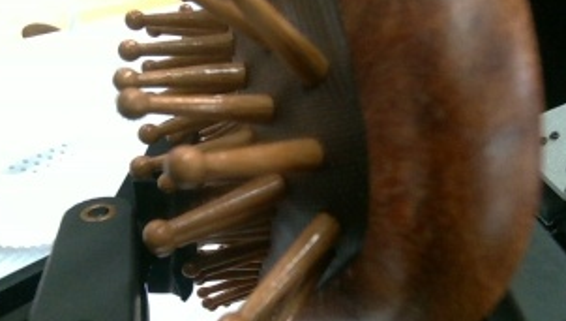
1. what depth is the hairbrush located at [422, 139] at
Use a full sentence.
From the viewpoint of this photo, the hairbrush located at [422, 139] is 52 millimeters away.
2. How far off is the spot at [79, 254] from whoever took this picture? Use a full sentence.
From where the picture was taken, the spot at [79, 254] is about 68 millimeters away.
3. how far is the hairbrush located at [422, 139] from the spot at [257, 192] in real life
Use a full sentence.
The hairbrush located at [422, 139] lies at a distance from the spot at [257, 192] of about 35 millimeters.
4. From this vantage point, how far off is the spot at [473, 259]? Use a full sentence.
The spot at [473, 259] sits 53 millimeters from the camera.
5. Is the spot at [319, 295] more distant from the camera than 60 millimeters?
yes
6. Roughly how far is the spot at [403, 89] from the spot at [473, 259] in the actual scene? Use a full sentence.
Going straight from the spot at [403, 89] to the spot at [473, 259] covers 23 millimeters.
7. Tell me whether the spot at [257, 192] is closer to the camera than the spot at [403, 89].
no
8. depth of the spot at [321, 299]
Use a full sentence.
Relative to the camera, the spot at [321, 299] sits at a depth of 73 millimeters.
